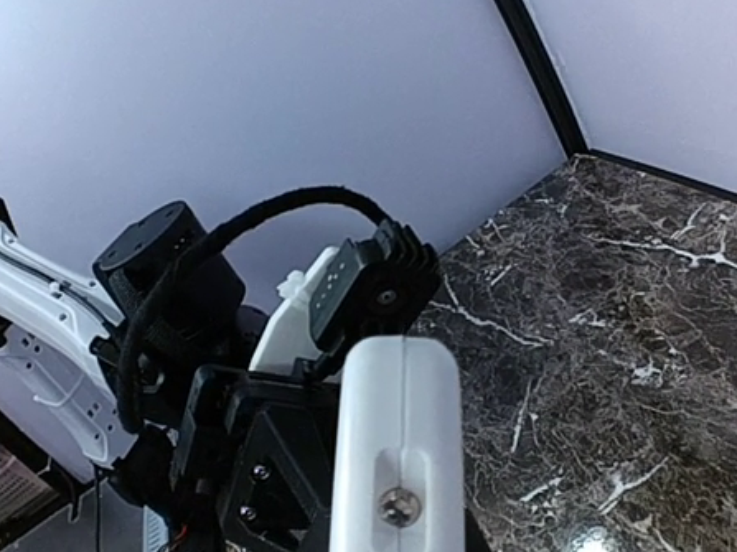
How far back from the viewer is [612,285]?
58.1 centimetres

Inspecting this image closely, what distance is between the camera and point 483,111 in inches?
32.37

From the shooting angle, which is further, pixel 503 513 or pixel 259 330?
pixel 503 513

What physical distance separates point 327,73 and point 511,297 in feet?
1.256

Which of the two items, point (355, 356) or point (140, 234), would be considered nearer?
point (355, 356)

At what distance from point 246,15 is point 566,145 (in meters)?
0.539

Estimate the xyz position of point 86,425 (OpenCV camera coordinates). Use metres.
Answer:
(-0.293, 0.158, 0.525)

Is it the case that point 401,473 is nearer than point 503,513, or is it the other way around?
point 401,473

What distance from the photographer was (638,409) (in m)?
0.449

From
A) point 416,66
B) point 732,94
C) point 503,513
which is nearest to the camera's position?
point 503,513

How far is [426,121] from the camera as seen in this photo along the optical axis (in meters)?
0.799

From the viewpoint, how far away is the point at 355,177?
31.28 inches

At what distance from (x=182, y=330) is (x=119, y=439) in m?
0.357

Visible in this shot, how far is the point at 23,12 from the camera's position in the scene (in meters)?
0.574

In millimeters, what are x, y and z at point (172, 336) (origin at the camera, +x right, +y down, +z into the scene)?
(-104, 33, 287)

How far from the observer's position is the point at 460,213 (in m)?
0.868

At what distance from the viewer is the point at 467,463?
0.513 metres

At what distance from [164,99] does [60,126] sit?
0.473 feet

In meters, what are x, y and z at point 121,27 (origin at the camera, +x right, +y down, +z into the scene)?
(-0.318, -0.311, 0.624)

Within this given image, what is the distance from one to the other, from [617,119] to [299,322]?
0.684 meters

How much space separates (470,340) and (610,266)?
0.604ft

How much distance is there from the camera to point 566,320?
58.2cm

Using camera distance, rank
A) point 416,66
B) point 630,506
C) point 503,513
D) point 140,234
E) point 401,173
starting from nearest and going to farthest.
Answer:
point 140,234 → point 630,506 → point 503,513 → point 416,66 → point 401,173
